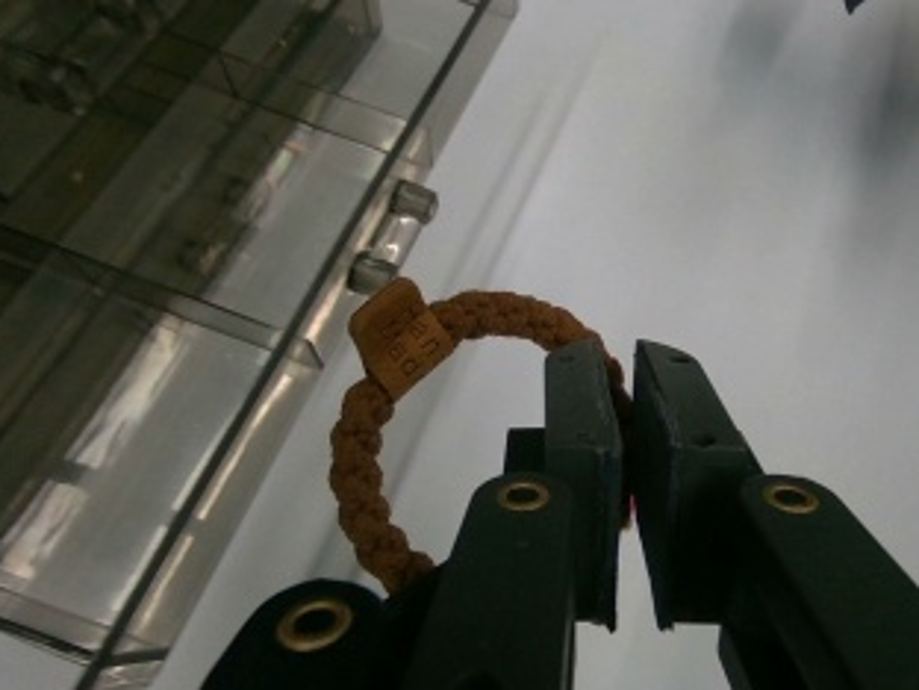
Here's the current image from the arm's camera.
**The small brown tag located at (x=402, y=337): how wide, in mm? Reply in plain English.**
In reality, the small brown tag located at (x=402, y=337) is 11 millimetres wide.

